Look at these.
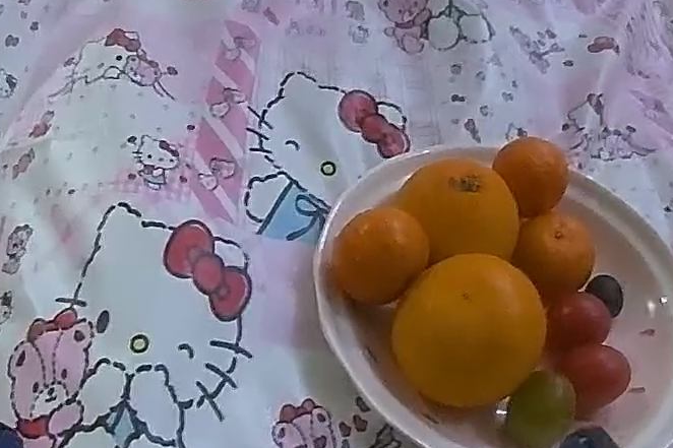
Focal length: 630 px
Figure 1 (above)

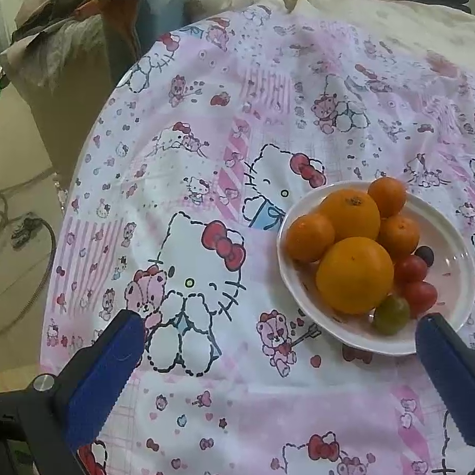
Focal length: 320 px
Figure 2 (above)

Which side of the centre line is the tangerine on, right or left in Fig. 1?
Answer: Right
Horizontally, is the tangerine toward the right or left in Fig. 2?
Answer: Right
